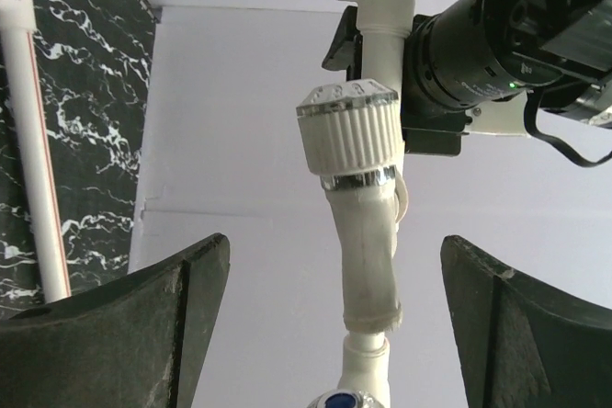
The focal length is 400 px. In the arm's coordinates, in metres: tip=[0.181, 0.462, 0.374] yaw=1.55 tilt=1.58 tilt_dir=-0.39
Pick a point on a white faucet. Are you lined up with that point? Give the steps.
White faucet: pixel (361, 235)
Going straight down, the gripper lands at: (333, 240)
Error right in the image ~ 0.004 m
Error up in the image ~ -0.001 m
Image right, in the arm's axes = (cos(yaw), sin(yaw)) = (cos(1.55), sin(1.55)) = (0.021, 1.000)
Image up, in the arm's axes = (-sin(yaw), cos(yaw)) = (-1.000, 0.021)
Move = error right * image right + error up * image up = 0.004 * (0.021, 1.000) + (-0.001) * (-1.000, 0.021) = (0.001, 0.004) m
Target = tip + move = (0.181, 0.462) + (0.001, 0.004) = (0.182, 0.466) m
Distance to move = sqrt(0.001**2 + 0.004**2) = 0.004 m
Lined up (within 0.02 m)? 0.004 < 0.02, so yes
